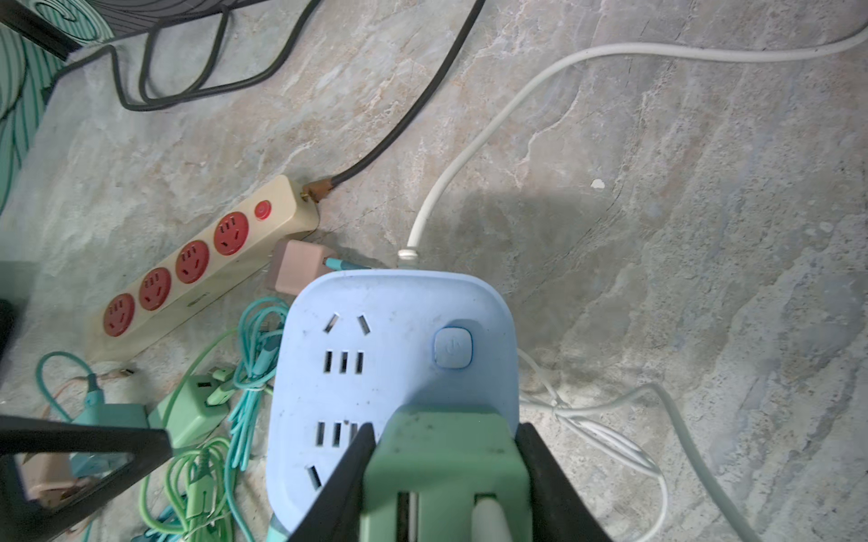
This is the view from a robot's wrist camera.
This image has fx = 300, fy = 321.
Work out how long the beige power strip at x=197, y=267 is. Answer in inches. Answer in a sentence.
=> Taking its longest dimension, the beige power strip at x=197, y=267 measures about 9.5 inches.
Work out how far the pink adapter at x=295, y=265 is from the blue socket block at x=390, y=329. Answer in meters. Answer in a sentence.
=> The real-world distance between the pink adapter at x=295, y=265 and the blue socket block at x=390, y=329 is approximately 0.157 meters.
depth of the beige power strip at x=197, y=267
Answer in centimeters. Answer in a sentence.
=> Relative to the camera, the beige power strip at x=197, y=267 sits at a depth of 26.3 centimeters.
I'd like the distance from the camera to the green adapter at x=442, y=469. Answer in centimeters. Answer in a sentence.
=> The distance from the camera to the green adapter at x=442, y=469 is 7.5 centimeters.
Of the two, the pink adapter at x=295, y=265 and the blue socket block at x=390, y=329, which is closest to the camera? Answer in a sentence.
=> When the pink adapter at x=295, y=265 and the blue socket block at x=390, y=329 are compared by distance to the camera, the closer is the blue socket block.
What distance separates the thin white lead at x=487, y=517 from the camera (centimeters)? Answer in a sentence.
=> The distance between the lens and the thin white lead at x=487, y=517 is 6.5 centimeters.
